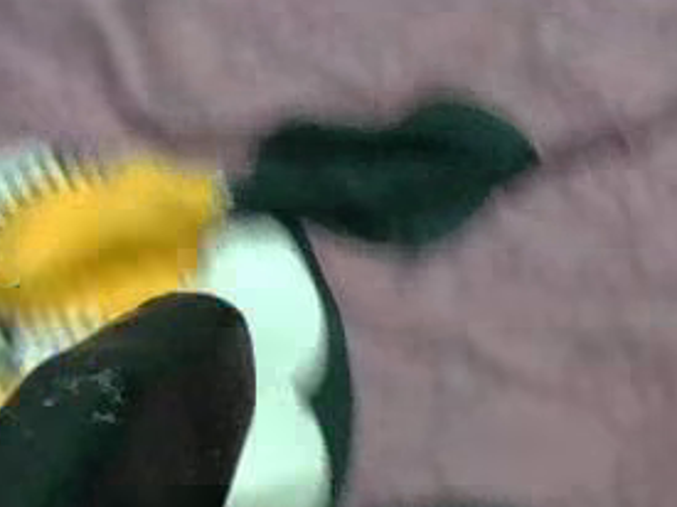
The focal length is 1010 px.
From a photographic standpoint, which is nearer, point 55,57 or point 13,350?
point 13,350

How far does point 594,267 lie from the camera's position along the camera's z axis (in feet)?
0.46

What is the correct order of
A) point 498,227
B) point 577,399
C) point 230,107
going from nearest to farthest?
point 577,399
point 498,227
point 230,107

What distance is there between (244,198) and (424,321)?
0.116 ft

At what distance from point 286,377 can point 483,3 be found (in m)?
0.10

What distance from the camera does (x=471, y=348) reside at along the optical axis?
13.3 centimetres

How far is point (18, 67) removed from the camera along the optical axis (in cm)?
17.8

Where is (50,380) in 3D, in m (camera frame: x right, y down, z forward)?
(-0.021, 0.009, 0.078)

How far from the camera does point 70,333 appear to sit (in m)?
0.14

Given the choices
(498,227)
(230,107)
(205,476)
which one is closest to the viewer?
(205,476)

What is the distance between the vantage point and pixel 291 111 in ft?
0.56

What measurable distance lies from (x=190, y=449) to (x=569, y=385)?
0.06m

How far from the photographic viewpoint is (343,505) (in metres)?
0.12

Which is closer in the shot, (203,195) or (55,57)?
(203,195)

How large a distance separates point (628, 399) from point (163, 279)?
6.5cm

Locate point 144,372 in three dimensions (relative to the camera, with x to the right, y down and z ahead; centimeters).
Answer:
(-1.4, 0.9, 7.9)

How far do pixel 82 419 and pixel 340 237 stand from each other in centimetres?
8.0

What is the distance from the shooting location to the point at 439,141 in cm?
16.2

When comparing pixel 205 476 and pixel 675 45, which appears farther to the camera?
pixel 675 45

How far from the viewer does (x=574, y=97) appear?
0.557ft

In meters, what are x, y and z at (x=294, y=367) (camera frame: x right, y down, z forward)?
(-0.006, 0.015, 0.135)

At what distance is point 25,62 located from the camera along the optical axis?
0.18 meters

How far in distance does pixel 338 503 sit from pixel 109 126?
0.08 metres
